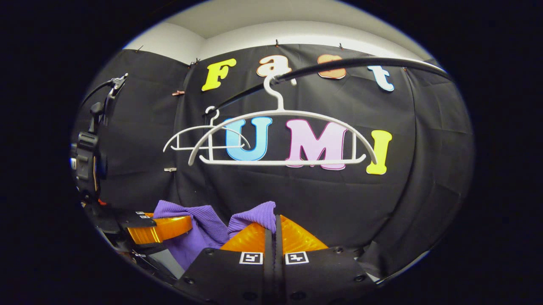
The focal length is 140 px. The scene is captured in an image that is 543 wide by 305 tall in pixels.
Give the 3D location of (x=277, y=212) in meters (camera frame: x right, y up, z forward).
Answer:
(0.035, -0.424, 0.822)

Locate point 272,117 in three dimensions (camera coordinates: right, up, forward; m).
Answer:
(0.001, 0.249, 0.753)

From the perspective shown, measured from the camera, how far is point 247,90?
0.905 ft

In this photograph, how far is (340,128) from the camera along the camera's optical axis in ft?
2.218

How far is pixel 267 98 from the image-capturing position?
745mm

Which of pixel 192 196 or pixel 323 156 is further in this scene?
pixel 192 196

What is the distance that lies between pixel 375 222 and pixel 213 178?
126.4 centimetres

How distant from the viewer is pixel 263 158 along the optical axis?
0.798 m

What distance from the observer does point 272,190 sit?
32.00 inches

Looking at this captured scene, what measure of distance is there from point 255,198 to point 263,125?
0.527 metres

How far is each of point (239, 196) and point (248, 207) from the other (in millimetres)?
107

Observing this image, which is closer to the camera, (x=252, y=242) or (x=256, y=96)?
(x=252, y=242)

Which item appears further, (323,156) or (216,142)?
(216,142)

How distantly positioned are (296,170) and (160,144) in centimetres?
108.4

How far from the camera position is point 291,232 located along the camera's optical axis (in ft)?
0.324

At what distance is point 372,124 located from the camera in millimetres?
629

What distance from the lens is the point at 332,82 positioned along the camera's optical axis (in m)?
0.647

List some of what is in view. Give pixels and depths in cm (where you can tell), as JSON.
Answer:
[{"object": "black rail", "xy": [360, 63]}, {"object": "purple garment", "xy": [203, 231], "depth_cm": 15.1}]
